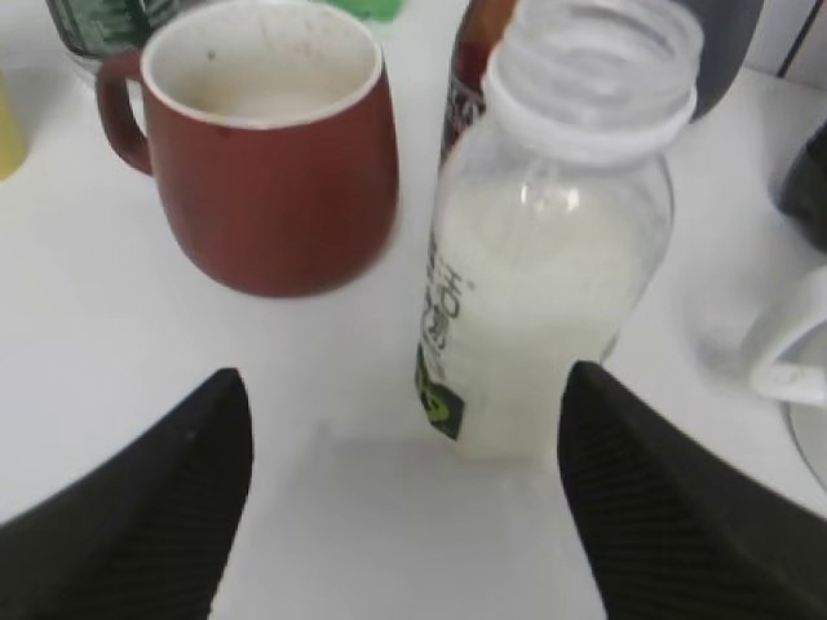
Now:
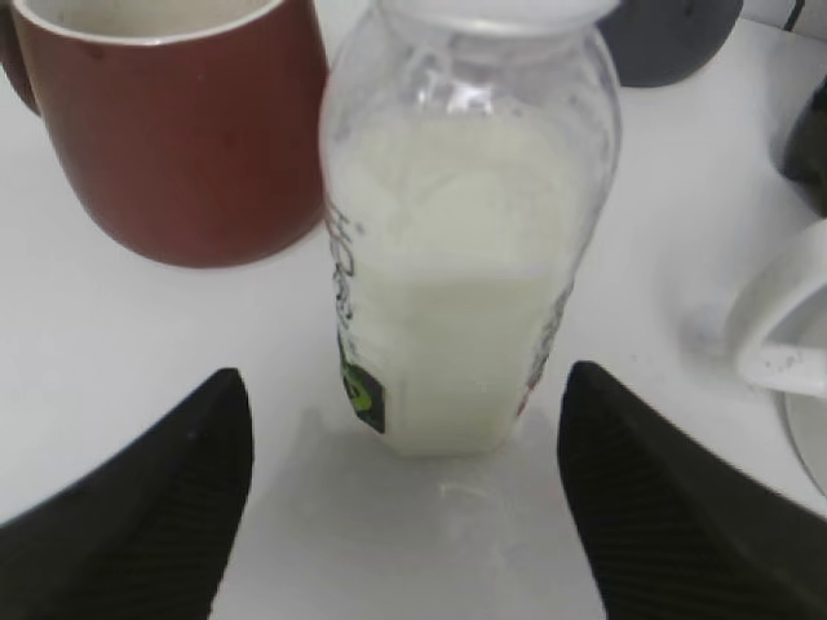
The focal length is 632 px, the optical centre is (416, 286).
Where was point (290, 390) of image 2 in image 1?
[370, 406]
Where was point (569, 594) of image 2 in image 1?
hidden
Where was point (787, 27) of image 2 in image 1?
[780, 74]
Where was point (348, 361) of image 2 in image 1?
[432, 380]
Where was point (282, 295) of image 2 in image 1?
[355, 322]
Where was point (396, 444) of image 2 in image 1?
[465, 449]
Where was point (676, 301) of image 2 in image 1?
[693, 324]
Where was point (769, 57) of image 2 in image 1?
[765, 99]
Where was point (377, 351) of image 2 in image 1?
[466, 376]
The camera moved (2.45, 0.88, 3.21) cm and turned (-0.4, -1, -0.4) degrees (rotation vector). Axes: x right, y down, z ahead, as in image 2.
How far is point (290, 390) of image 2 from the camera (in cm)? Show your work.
Same point in image 1: (370, 406)
Lens distortion: small
With the camera's turn undone = (370, 406) rotated by (0.4, 1, 0.4) degrees = (380, 401)
Parallax in x = 380 - 290 = 90 px
Pixels from centre = 380 - 416 = -36 px
Depth = (focal length × move right - pixels from centre × move ahead) / parallax = (632 × 2.45 - (-36) × 3.21) / 90 = (1548.4 - (-115.56)) / 90 = 1663.96 / 90 = 18.5 cm
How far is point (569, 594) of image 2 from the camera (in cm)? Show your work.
Same point in image 1: hidden, so can't triangulate
Estimated depth ≈ 15.3 cm
